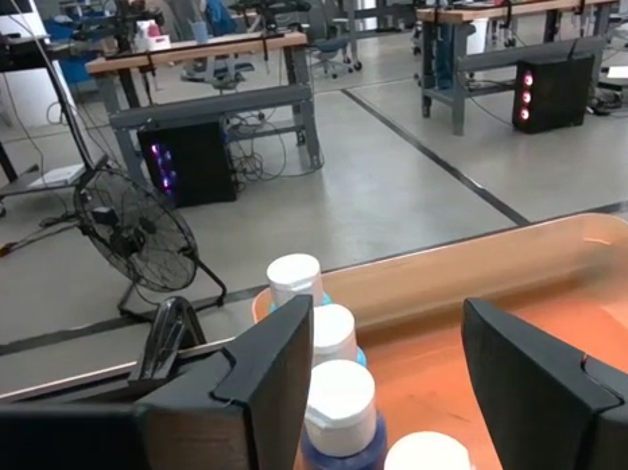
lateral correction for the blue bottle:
left: 12 mm
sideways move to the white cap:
right: 14 mm
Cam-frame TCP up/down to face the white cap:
down
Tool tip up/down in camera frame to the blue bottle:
down
